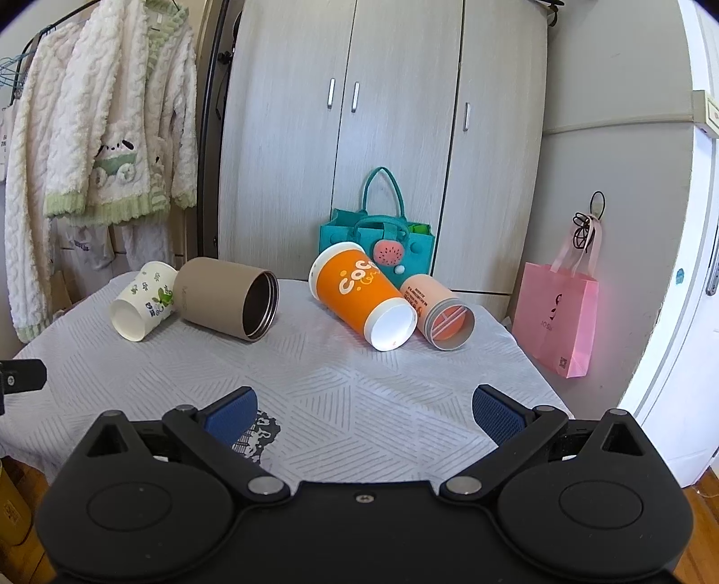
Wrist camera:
Q: Based on this photo, what's the distance between the orange cup seen at <345, 280> and the teal bag seen at <400, 246>, in centimetres? Write numbers in words.
A: Forty-seven centimetres
Q: The orange cup seen at <345, 280> width, in centimetres? Write numbers in words.
A: Seven centimetres
Q: Guess how far the pink bag seen at <555, 317> is from the lens. [centimetres] Write numbers in words.
A: Eighty-one centimetres
